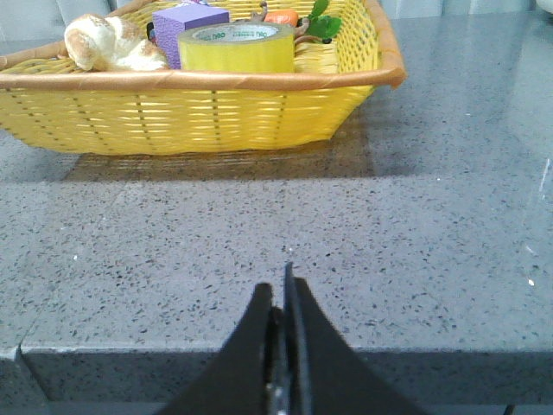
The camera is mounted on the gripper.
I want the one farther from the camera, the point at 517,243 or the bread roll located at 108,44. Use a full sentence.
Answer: In terms of distance to the camera, between the point at 517,243 and the bread roll located at 108,44 the larger belongs to the bread roll located at 108,44.
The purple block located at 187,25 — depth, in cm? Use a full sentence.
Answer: From the viewpoint of this photo, the purple block located at 187,25 is 42.8 cm away.
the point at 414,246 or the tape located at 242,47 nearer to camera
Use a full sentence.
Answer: Looking at the point at 414,246 and the tape located at 242,47, what sits nearer the lens is the point at 414,246.
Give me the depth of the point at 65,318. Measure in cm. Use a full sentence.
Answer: The point at 65,318 lies at roughly 19.5 cm from the camera.
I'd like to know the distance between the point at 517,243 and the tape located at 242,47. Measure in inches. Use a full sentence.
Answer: The direct distance between the point at 517,243 and the tape located at 242,47 works out to 10.1 in.
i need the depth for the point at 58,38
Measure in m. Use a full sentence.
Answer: From the viewpoint of this photo, the point at 58,38 is 0.727 m away.
